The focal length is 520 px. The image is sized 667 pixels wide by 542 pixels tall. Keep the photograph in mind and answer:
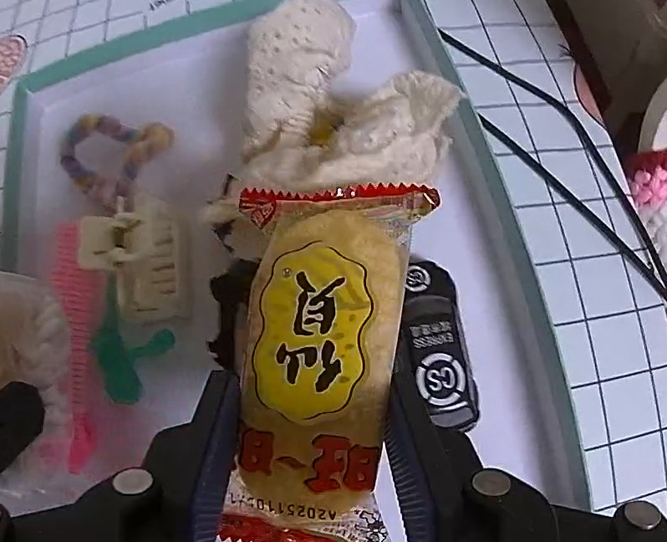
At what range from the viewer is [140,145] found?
8.36 inches

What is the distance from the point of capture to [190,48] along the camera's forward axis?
26.2 cm

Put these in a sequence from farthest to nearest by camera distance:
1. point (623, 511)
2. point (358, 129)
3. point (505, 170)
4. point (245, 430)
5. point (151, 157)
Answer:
point (505, 170) → point (151, 157) → point (358, 129) → point (245, 430) → point (623, 511)

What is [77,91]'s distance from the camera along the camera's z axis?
0.263 metres

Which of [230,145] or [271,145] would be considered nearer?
[271,145]

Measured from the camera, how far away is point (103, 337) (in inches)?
8.56

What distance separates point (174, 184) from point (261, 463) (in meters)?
0.167

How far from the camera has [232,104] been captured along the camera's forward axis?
0.837 feet

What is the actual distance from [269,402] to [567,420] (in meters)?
0.125

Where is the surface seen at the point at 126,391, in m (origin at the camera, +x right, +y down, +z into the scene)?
(-0.092, 0.055, 0.213)

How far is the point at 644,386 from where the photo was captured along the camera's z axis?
0.668 ft

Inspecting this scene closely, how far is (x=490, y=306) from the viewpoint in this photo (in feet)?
0.709

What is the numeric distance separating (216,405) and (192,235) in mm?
144

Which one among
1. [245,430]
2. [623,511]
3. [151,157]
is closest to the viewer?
[623,511]

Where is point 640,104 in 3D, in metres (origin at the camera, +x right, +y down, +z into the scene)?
(0.233, -0.121, 0.322)

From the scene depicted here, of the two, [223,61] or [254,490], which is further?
[223,61]

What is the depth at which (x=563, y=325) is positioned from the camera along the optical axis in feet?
0.707

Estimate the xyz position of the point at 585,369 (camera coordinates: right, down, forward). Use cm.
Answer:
(11.3, 4.5, 20.9)

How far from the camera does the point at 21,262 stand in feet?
0.737

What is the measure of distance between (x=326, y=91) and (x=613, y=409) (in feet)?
0.617

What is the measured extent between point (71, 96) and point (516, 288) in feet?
0.865

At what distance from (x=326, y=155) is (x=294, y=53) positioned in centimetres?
4.4

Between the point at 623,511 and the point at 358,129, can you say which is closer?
the point at 623,511
